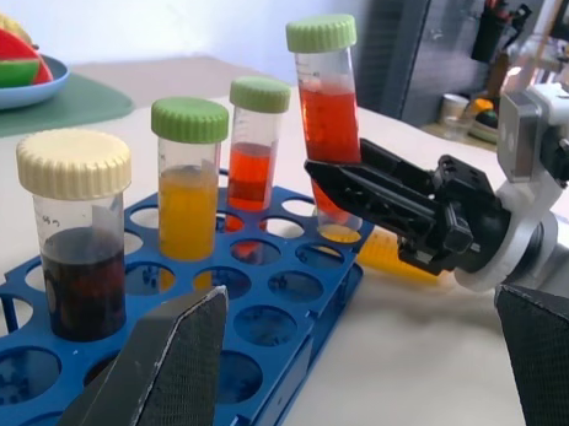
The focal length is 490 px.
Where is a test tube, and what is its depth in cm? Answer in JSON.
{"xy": [76, 171], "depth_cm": 14.8}
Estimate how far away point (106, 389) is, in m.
0.064
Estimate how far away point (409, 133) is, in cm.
70.1
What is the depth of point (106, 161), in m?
0.153
